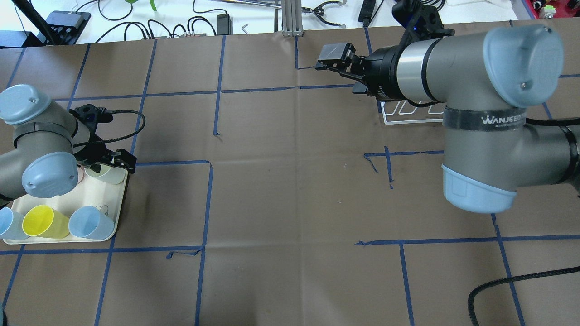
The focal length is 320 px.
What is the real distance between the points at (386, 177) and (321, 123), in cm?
24.3
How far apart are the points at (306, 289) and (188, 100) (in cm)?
65.5
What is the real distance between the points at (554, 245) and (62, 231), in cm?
120.2
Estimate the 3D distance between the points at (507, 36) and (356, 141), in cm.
60.7
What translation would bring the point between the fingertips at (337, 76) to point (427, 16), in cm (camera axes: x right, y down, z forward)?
9.9, -4.0, -14.5
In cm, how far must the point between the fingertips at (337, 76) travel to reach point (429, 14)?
18.2
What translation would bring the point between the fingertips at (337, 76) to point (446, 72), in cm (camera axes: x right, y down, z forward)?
8.4, 5.7, -22.7
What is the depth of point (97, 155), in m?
0.699
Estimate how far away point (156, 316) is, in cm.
73.8
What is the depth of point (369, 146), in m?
0.891
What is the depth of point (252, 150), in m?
0.901
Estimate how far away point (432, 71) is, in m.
0.356
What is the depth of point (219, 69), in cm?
103.3
